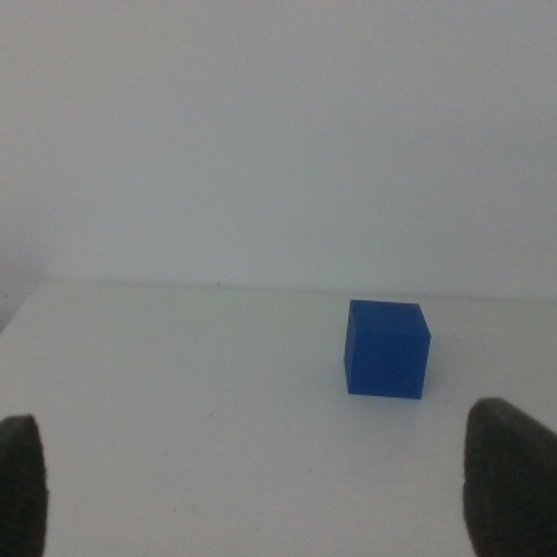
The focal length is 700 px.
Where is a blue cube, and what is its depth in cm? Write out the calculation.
Pixel: (389, 338)
Edge pixels: (383, 394), (390, 302)
Apparent span = √((390 − 383)² + (394 − 302)²) = 92 px
Actual span ≈ 6.9 cm
Distance from the camera = focal length × actual span / apparent span = 700 × 6.9 / 92 = 52.5 cm
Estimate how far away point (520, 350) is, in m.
0.568
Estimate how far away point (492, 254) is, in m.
0.641
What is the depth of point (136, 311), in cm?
62.3
